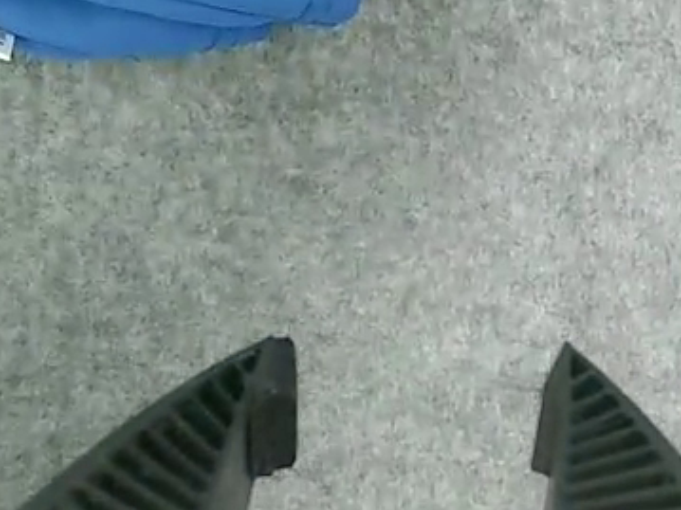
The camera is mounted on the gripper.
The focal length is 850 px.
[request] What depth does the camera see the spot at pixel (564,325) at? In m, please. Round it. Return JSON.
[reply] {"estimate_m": 0.32}
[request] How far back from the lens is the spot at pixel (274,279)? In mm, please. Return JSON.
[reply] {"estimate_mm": 278}
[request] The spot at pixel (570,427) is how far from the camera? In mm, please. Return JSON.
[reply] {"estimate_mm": 111}
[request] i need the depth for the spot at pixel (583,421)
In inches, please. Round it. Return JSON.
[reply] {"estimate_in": 4}
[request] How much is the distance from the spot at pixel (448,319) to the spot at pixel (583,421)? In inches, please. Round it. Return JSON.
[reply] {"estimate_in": 8}
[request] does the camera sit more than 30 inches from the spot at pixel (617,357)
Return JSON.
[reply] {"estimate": false}
